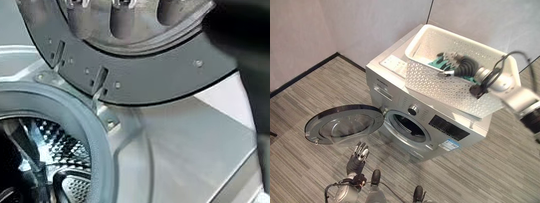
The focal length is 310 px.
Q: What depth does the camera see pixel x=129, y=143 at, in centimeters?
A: Approximately 39.3 centimetres
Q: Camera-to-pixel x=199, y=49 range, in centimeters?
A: Approximately 31.1 centimetres
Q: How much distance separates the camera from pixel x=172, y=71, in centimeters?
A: Approximately 33.1 centimetres
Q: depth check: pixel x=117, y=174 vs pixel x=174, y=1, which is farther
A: Pixel x=117, y=174
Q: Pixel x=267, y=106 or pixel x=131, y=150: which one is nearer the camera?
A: Pixel x=267, y=106
